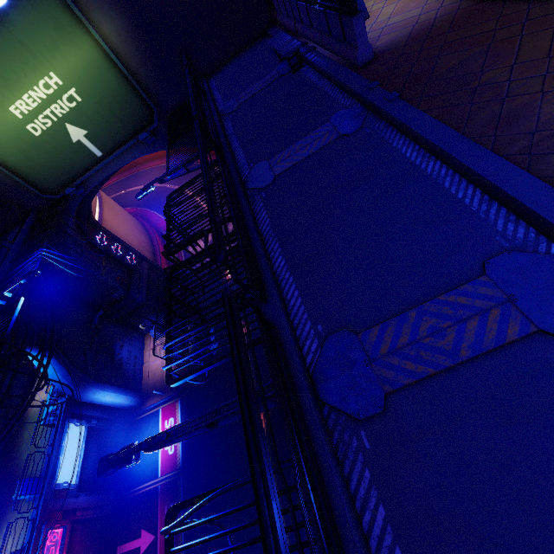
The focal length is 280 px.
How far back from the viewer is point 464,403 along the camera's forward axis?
2.80 metres

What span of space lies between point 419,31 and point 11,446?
3063 centimetres

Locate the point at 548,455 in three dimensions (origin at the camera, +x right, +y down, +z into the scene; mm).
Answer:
(2323, 1530, 2371)

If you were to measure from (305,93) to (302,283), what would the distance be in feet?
20.4

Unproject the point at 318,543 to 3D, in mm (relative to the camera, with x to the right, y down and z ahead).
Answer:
(391, 2534, 2637)

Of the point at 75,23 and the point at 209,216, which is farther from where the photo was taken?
the point at 75,23

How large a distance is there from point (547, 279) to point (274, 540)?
3.59 m

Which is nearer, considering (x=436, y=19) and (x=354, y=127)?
(x=354, y=127)

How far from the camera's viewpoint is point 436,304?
133 inches

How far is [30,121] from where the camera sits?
478 inches

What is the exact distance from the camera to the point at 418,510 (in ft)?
8.38

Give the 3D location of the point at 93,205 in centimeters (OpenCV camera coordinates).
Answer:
(-1577, -612, 2375)

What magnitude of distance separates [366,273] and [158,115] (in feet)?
47.5

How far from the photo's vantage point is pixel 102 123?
1286 centimetres

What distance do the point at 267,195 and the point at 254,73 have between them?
7.47 m

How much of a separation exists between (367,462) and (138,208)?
45.9m

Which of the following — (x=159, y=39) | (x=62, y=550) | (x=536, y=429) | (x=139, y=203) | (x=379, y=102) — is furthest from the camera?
(x=139, y=203)

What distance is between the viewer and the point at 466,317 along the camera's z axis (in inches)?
124

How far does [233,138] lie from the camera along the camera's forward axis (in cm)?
841

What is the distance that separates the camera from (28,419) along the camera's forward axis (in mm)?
19828

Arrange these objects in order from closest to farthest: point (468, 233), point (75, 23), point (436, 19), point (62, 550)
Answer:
point (468, 233)
point (436, 19)
point (75, 23)
point (62, 550)

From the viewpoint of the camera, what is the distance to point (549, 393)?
2564mm

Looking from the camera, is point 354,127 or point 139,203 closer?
point 354,127
